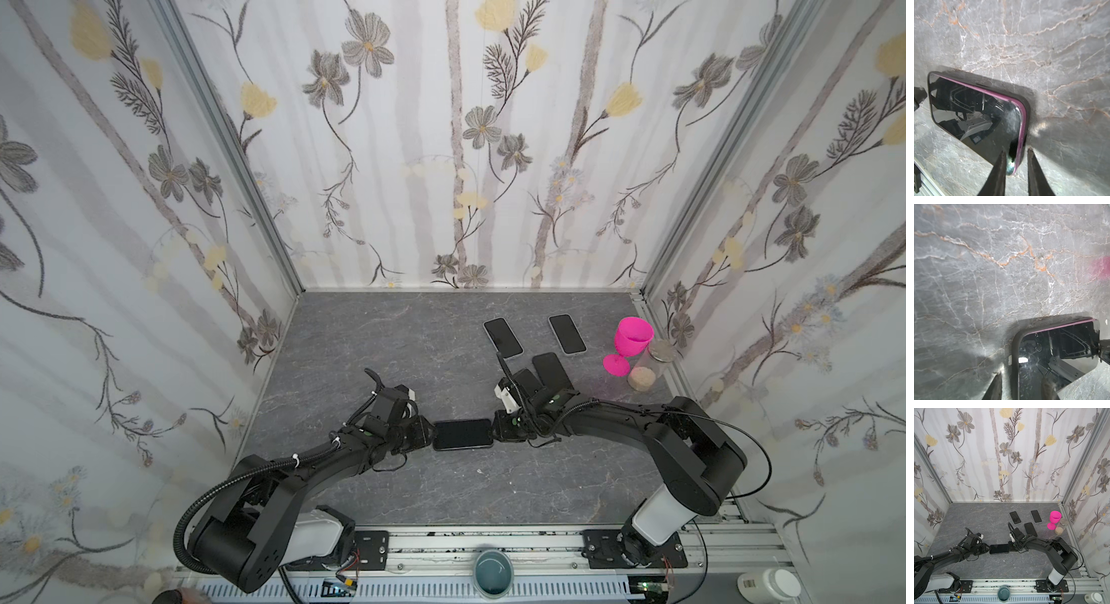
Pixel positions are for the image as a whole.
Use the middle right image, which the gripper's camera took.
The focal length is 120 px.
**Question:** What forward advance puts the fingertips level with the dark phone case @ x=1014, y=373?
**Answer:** Close to 14 mm.

